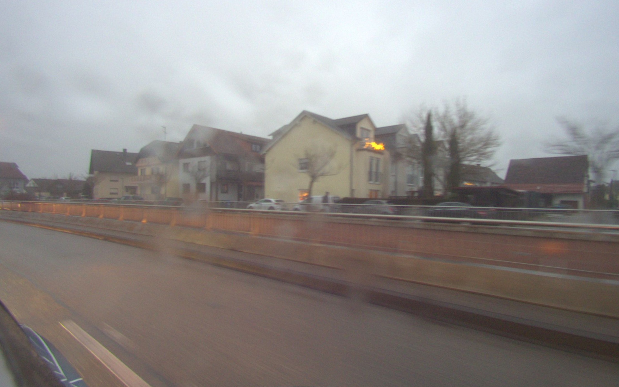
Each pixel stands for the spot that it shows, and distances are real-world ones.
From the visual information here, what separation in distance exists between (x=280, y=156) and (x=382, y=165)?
9974mm

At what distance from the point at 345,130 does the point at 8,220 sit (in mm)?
24496

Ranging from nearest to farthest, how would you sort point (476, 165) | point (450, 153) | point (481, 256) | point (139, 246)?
point (139, 246) < point (481, 256) < point (476, 165) < point (450, 153)

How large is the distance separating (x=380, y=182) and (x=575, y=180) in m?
40.1

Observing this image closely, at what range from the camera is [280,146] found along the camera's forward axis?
1271 inches

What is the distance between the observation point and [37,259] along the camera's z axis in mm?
7849

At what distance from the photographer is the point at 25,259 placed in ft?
25.6

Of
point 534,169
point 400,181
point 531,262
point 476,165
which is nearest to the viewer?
point 531,262

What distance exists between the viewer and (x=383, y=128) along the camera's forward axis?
34.0 meters

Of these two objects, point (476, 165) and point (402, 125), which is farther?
point (402, 125)

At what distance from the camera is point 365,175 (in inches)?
1090

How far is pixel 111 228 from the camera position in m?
13.0

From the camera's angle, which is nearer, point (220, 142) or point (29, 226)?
point (29, 226)

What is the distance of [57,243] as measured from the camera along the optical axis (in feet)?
33.8

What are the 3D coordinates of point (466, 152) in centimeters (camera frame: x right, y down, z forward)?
(1242, -301, 2471)

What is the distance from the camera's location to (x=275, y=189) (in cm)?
3260

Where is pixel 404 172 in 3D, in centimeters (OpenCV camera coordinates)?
(976, -190, 3141)

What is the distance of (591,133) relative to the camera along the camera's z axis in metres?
11.2

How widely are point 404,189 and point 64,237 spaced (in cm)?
2697

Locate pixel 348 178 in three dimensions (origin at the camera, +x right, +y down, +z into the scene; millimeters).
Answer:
(3755, -1129, 27443)

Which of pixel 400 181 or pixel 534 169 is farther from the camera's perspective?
pixel 534 169

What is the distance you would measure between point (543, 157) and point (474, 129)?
40.5 m

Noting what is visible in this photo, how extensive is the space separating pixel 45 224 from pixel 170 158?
3334cm
